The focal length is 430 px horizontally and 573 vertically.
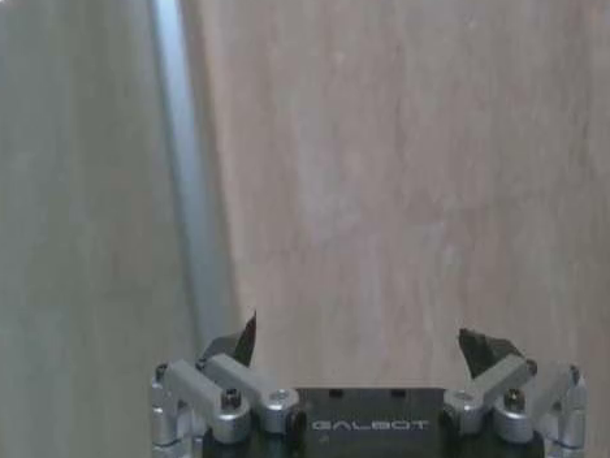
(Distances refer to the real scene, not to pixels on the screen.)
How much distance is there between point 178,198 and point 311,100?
5.66 inches

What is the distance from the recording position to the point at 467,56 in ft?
1.294

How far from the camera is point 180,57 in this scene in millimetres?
399

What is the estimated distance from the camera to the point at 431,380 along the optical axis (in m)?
0.383

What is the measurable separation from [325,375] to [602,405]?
0.256 metres

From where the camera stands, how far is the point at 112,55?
1.400ft

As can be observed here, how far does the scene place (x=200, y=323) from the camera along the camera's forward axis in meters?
0.411

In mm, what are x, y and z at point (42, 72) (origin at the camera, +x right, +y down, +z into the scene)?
(-250, -113, 421)

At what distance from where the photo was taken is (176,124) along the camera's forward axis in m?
0.400

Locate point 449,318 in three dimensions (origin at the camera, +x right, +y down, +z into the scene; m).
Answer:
(0.133, 0.062, 0.385)

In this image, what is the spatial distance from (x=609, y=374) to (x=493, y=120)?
0.673 ft

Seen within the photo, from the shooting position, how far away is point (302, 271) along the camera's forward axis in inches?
15.71

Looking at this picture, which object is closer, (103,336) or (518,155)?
(518,155)

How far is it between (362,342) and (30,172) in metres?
0.336

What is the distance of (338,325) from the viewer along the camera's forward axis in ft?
1.290

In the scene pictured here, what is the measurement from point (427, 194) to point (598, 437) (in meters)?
0.230

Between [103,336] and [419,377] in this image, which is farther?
[103,336]

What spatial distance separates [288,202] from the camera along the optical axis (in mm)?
403

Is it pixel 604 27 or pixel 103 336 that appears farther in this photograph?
pixel 103 336

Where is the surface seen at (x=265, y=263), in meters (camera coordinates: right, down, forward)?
(-0.037, 0.024, 0.402)

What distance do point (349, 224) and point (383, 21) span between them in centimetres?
15.3
